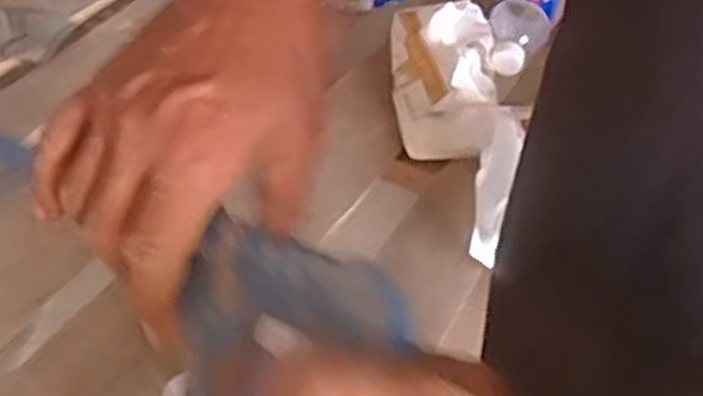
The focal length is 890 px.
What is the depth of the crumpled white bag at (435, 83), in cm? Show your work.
Opposite edges: (431, 7), (453, 161)
True span ≈ 14.8 cm
Span in pixels = sqrt((453 - 431)^2 + (161 - 7)^2) = 156 px
Depth = focal length * true span / span in pixels = 890 * 14.8 / 156 = 84.4 cm
